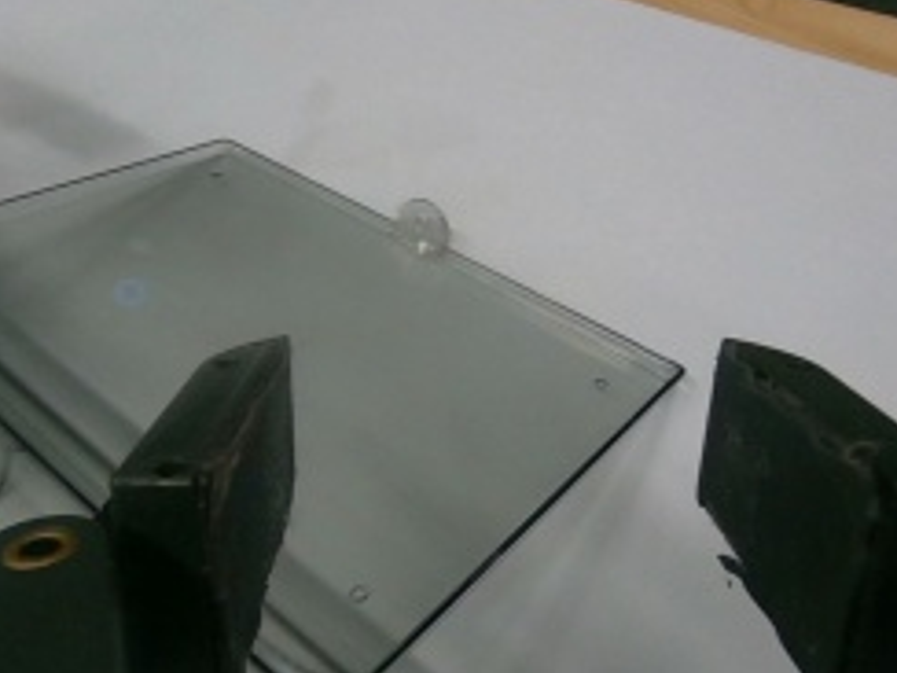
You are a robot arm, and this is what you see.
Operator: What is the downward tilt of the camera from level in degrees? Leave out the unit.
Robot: 49
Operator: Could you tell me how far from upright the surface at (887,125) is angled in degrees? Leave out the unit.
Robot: 90
